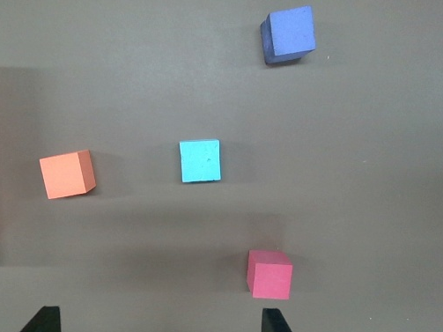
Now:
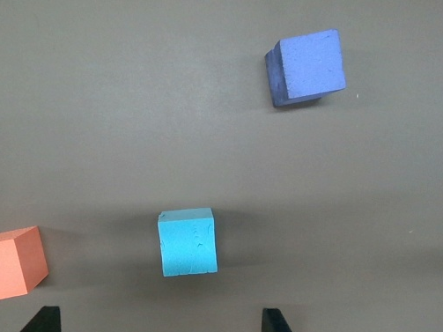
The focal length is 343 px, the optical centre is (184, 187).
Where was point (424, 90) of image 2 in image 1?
[378, 54]
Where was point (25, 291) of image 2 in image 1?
[84, 191]
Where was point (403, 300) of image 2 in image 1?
[357, 213]
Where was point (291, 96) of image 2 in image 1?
[276, 54]
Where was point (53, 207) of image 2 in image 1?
[101, 136]
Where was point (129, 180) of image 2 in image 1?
[157, 116]
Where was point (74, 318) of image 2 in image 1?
[114, 219]
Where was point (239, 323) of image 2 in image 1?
[235, 226]
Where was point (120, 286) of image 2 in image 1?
[148, 196]
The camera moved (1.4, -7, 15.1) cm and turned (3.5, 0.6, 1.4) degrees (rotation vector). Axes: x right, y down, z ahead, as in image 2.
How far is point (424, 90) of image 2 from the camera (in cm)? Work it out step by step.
In image 1: (378, 54)
Lens distortion: small
Without the rotation = (378, 54) rotated by (-3.5, -0.6, -1.4) degrees = (366, 74)
Parallax in x = 366 - 424 = -58 px
Pixels from centre = 366 - 184 = 182 px
Depth = (focal length × move right - pixels from centre × move ahead) / parallax = (343 × 1.4 - 182 × 15.1) / (-58) = (480.2 - 2748.2) / (-58) = -2268 / (-58) = 39.1 cm
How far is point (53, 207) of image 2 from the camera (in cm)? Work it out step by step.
In image 1: (101, 136)
Lens distortion: small
Without the rotation = (101, 136) rotated by (-3.5, -0.6, -1.4) degrees = (97, 159)
Parallax in y = 159 - 207 = -48 px
Pixels from centre = 159 - 187 = -28 px
Depth = (focal length × move down - pixels from centre × move ahead) / parallax = (343 × (-7) - (-28) × 15.1) / (-48) = (-2401 - (-422.8)) / (-48) = -1978.2 / (-48) = 41.2 cm
